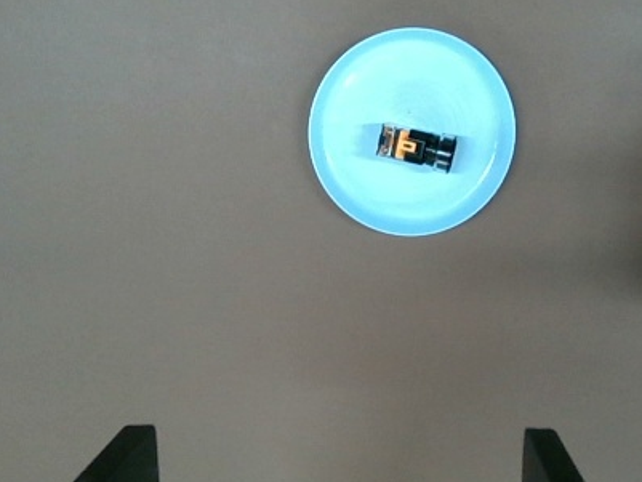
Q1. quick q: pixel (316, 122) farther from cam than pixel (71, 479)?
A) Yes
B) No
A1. B

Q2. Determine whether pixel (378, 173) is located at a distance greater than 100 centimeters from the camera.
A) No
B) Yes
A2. A

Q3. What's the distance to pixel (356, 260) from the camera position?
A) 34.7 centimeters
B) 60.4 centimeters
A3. B

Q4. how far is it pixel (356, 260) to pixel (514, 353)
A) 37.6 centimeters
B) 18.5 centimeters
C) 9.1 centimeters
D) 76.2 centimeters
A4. B

